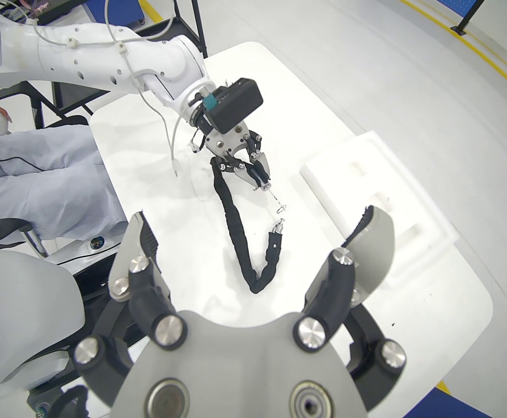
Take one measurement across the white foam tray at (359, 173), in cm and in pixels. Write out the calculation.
Actual size ~ 31.6 cm
Edges: (329, 149), (427, 264)
Size in the image = sqrt((427 - 329)**2 + (264 - 149)**2) = 151 px
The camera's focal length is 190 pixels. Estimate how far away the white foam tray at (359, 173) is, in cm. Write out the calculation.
Depth = focal length * actual size / size in the image = 190 * 31.6 / 151 = 39.8 cm
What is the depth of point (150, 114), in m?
0.534
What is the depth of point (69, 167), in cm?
54.8
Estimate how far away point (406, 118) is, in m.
1.239
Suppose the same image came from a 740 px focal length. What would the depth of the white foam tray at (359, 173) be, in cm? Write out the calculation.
Depth = focal length * actual size / size in the image = 740 * 31.6 / 151 = 154.9 cm
